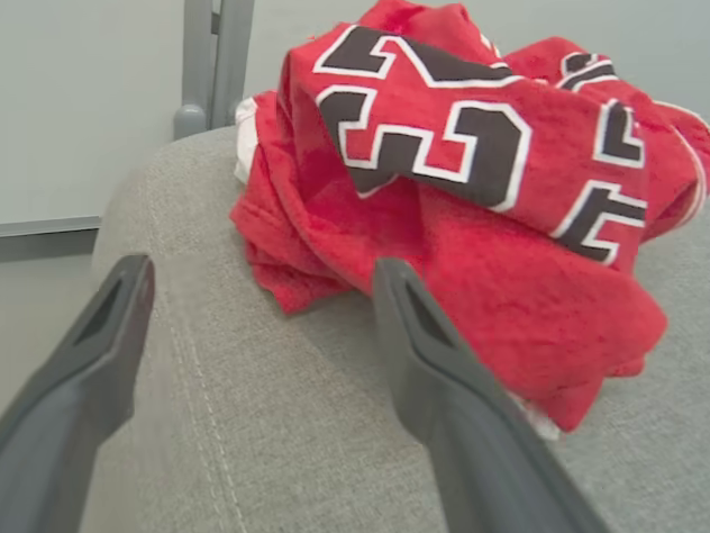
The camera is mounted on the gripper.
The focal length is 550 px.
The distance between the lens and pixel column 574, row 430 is 23.6 cm.
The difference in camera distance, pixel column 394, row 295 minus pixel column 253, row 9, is -50.2 cm.
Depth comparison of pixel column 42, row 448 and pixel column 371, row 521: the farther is pixel column 371, row 521.
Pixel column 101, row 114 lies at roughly 59.9 cm from the camera.
